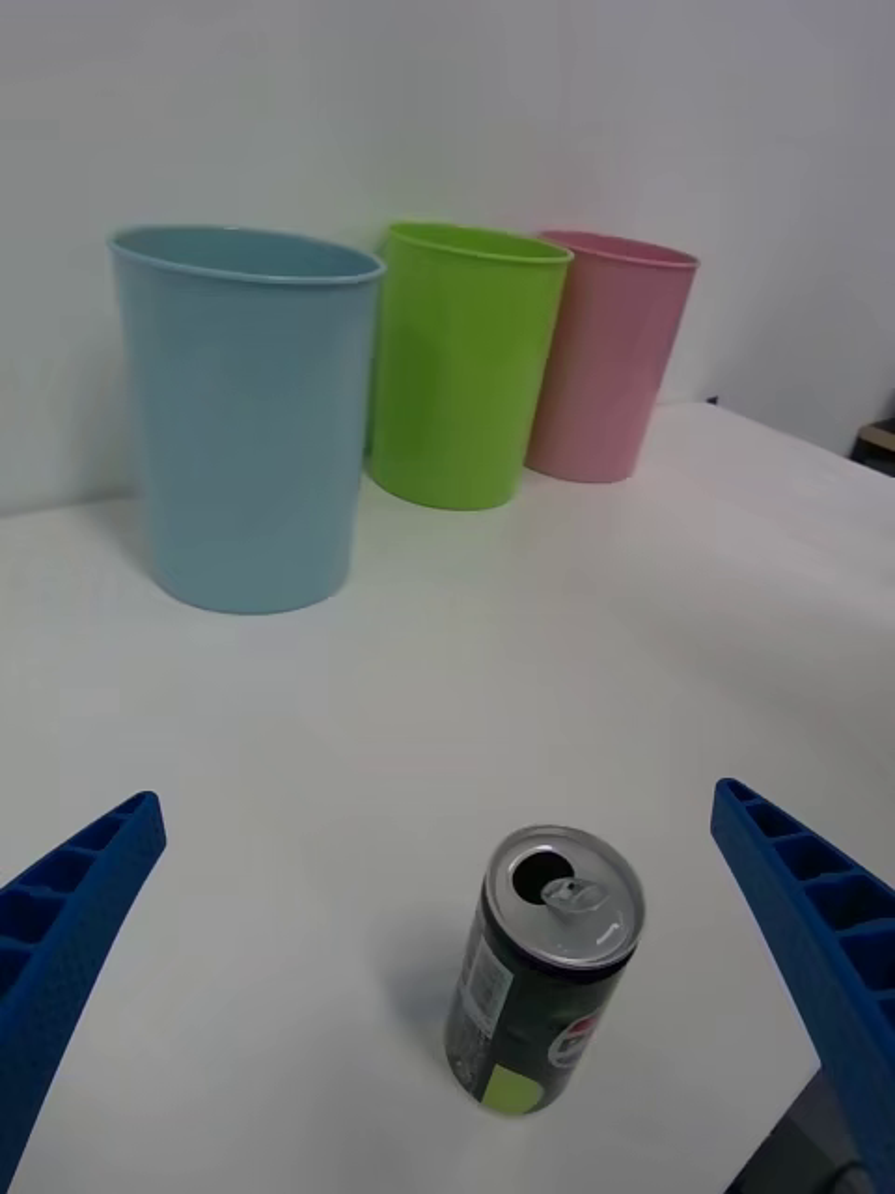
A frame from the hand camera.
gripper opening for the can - 49 mm
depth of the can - 220 mm
